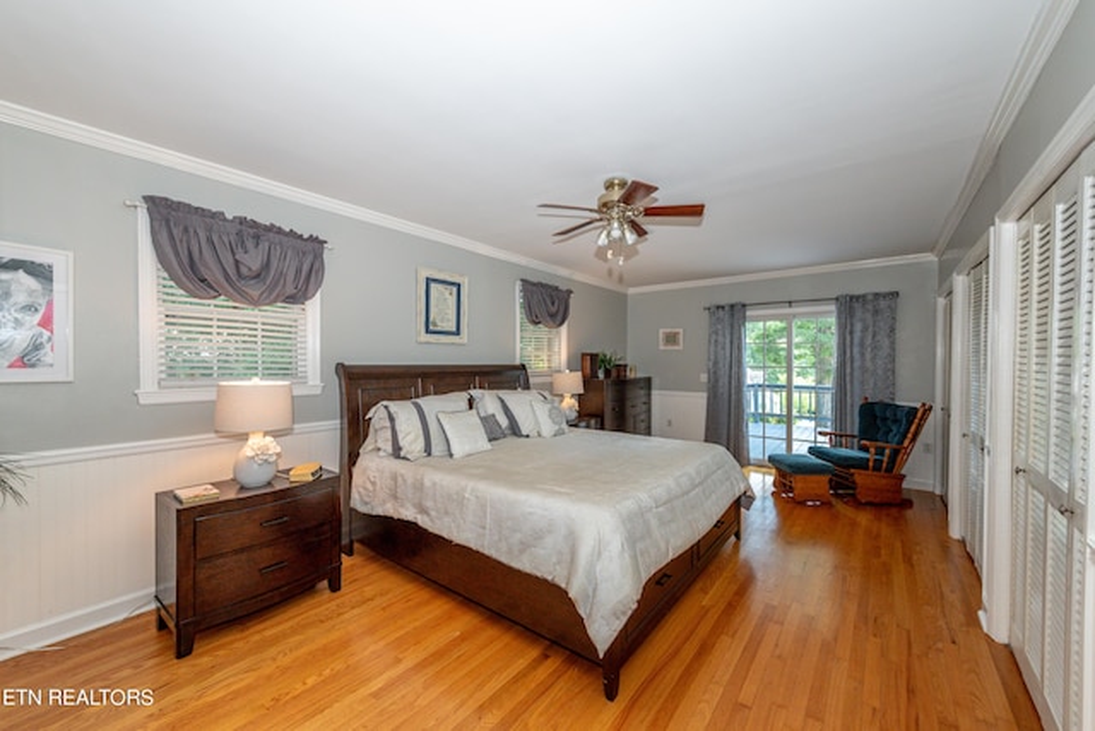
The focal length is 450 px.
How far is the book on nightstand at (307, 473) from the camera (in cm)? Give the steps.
Edges: (288, 475), (322, 470)
Real span: about 19.7 cm
Apparent span = sqrt((322 - 288)^2 + (475 - 470)^2) = 34 px
Distance from the camera = focal length * real span / apparent span = 450 * 19.7 / 34 = 260.7 cm
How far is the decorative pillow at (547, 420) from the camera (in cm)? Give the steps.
Edges: (539, 399), (550, 437)
Real span: about 34.5 cm
Apparent span = sqrt((550 - 539)^2 + (437 - 399)^2) = 40 px
Distance from the camera = focal length * real span / apparent span = 450 * 34.5 / 40 = 388.1 cm
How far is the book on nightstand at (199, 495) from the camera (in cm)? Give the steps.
Edges: (175, 498), (219, 490)
Real span: about 21.8 cm
Apparent span = sqrt((219 - 175)^2 + (498 - 490)^2) = 45 px
Distance from the camera = focal length * real span / apparent span = 450 * 21.8 / 45 = 218.0 cm
